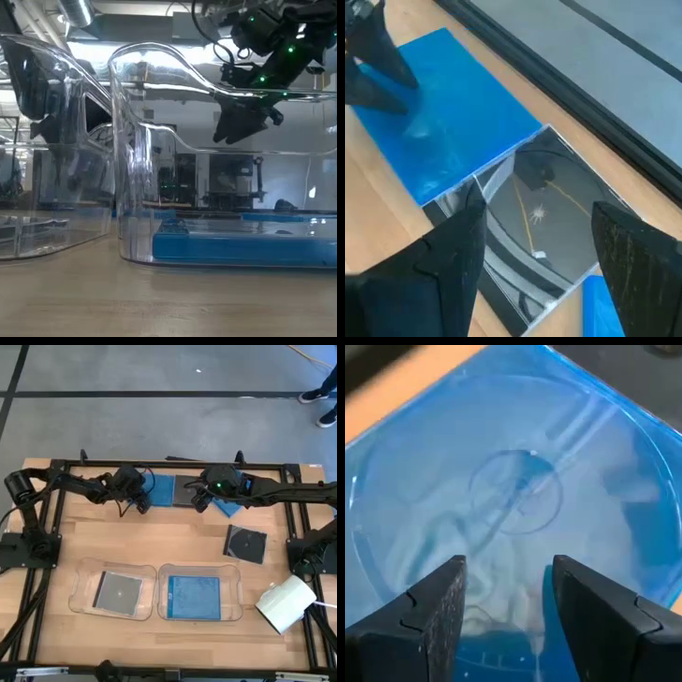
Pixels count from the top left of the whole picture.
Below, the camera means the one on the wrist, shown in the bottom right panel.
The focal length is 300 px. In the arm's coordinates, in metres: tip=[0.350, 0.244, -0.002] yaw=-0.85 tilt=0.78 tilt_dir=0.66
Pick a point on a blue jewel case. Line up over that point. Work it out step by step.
Blue jewel case: pixel (517, 504)
Spot straight below the gripper: (496, 578)
Error right in the picture ≈ 0.010 m
Error up in the picture ≈ 0.031 m
Picture right, in the arm's axes = (cos(yaw), sin(yaw)) = (cos(-0.85), sin(-0.85)) = (0.660, -0.751)
Picture up, in the arm's axes = (-sin(yaw), cos(yaw)) = (0.751, 0.660)
Move = error right · picture right + error up · picture up = 0.010 · (0.660, -0.751) + 0.031 · (0.751, 0.660) = (0.030, 0.013) m
Target = tip + move = (0.350, 0.244) + (0.030, 0.013) = (0.380, 0.257) m
Distance to move = √(0.030² + 0.013²) = 0.033 m
Lined up before the move (within 0.02 m)? 0.033 ≥ 0.02, so no
